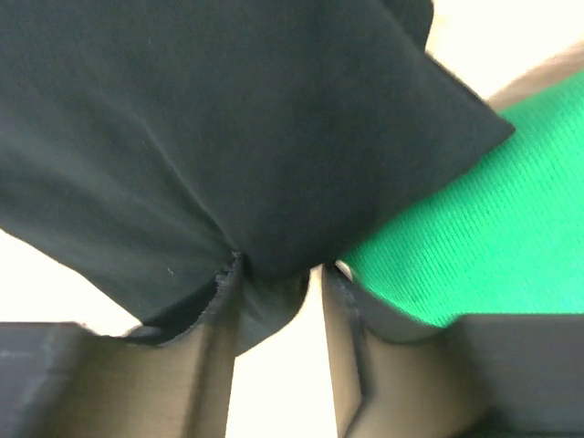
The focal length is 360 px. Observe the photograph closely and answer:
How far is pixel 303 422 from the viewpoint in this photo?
0.214 metres

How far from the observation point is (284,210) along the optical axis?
13.0 centimetres

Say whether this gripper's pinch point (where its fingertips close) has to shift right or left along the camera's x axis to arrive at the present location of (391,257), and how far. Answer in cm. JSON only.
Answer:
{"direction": "right", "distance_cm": 3.7}

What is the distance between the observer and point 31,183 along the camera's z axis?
0.160 meters

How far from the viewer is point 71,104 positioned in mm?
136

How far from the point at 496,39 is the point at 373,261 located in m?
0.084

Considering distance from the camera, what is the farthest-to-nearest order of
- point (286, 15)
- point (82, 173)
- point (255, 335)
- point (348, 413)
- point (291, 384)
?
point (291, 384), point (255, 335), point (82, 173), point (286, 15), point (348, 413)

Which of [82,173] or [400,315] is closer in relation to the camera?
[400,315]

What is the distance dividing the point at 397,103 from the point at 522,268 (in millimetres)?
65

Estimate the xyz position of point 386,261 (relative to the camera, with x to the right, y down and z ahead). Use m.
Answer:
(0.032, 0.014, 0.124)

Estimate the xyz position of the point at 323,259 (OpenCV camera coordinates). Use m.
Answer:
(0.012, 0.015, 0.136)

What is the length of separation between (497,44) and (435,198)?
0.056m

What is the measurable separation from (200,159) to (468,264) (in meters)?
0.099

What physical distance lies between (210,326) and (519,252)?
9.4 centimetres

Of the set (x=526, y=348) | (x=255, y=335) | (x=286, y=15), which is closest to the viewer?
(x=526, y=348)

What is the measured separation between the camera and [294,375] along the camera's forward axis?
19.9 cm

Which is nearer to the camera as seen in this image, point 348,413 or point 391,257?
point 348,413

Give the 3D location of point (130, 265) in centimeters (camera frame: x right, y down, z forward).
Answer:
(-7.8, 2.2, 17.1)

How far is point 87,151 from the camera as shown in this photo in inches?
5.70

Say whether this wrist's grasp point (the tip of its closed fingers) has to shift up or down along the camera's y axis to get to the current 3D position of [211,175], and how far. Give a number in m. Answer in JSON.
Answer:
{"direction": "up", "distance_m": 0.035}

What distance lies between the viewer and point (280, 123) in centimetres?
11.9

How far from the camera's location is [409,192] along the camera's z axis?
0.115 meters

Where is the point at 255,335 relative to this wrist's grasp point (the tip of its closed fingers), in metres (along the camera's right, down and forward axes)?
(-0.015, 0.038, 0.026)

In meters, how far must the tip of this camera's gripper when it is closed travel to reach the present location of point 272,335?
0.051

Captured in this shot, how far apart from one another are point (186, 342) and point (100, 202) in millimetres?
116

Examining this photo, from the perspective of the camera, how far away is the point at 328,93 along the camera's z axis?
112mm

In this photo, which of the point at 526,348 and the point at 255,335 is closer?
the point at 526,348
